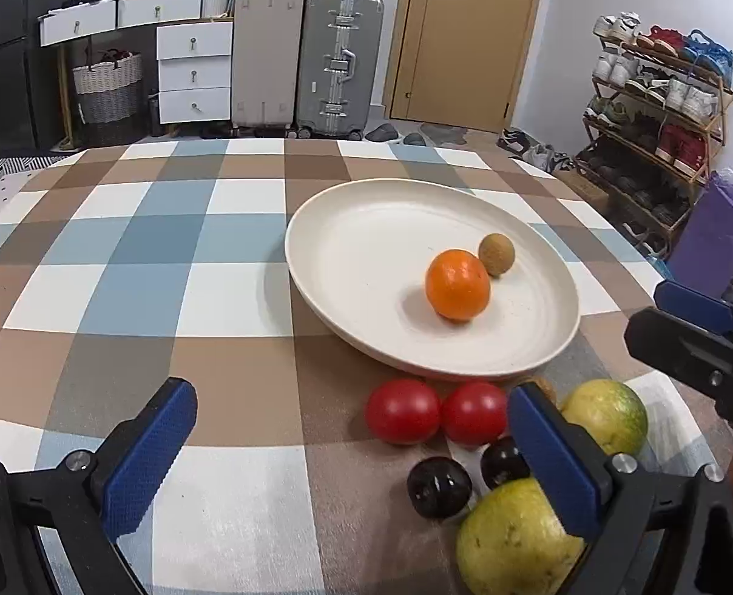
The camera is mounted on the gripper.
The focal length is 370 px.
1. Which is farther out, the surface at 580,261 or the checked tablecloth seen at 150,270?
the surface at 580,261
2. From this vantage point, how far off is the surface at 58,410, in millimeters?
132 millimeters
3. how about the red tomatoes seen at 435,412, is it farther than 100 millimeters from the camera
yes
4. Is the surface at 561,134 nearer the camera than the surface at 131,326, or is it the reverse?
the surface at 131,326
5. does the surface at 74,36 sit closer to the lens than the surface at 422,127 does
yes
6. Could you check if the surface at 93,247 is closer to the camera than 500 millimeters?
yes
